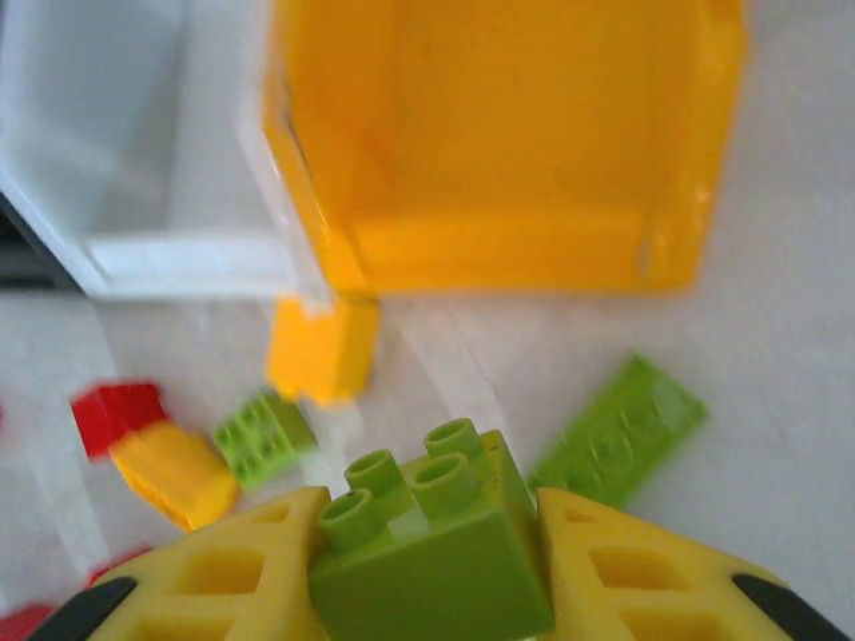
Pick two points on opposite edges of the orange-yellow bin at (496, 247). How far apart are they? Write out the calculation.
Real size ≈ 12.2 cm
Edges: (271, 147), (724, 147)
Apparent size = 724 - 271 = 453 px
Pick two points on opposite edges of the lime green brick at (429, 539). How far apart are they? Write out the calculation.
Real size ≈ 3.3 cm
Edges: (312, 559), (536, 522)
Apparent size = sqrt((536 - 312)^2 + (559 - 522)^2) = 227 px
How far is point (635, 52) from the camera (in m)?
0.194
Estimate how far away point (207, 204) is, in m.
0.257
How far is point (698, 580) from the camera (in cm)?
6.0
